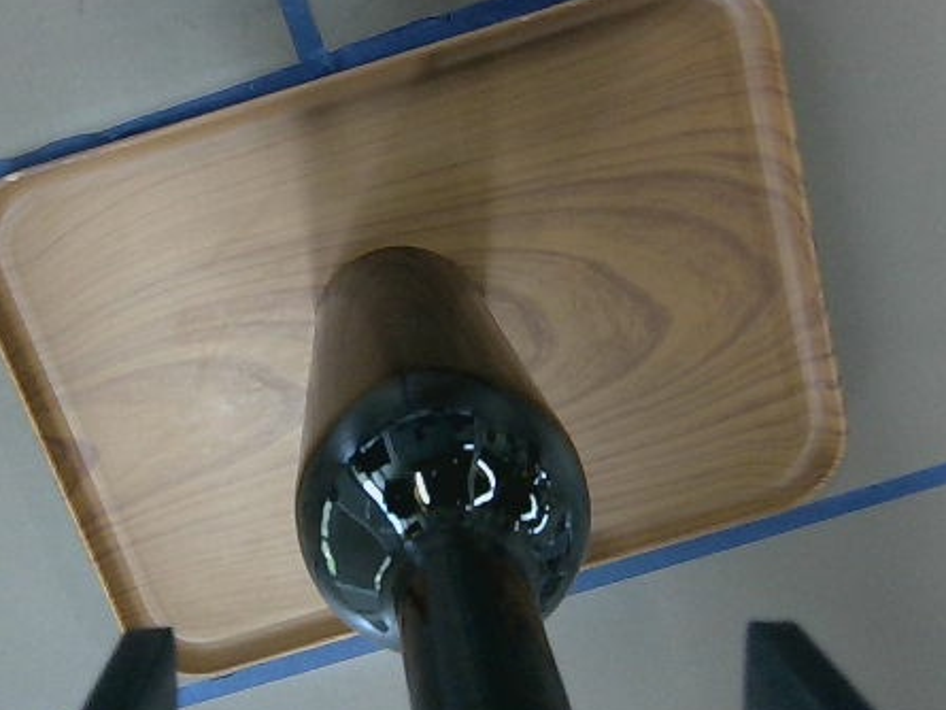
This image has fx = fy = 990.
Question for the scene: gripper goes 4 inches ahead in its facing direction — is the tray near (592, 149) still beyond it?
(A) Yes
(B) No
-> (A) Yes
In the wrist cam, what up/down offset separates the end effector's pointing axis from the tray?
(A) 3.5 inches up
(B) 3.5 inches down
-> (A) 3.5 inches up
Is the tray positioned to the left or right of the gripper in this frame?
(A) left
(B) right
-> (B) right
